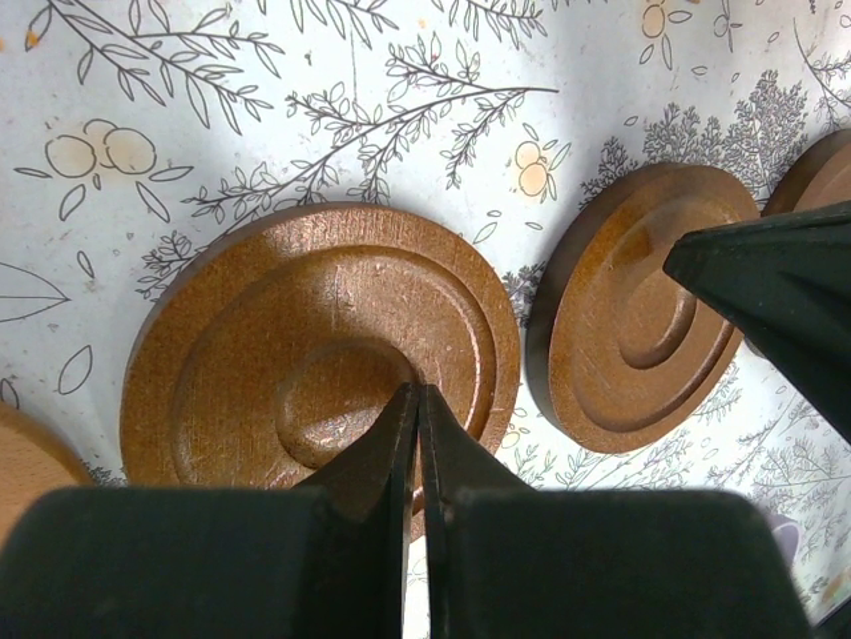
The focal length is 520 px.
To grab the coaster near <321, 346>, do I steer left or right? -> Easy: left.
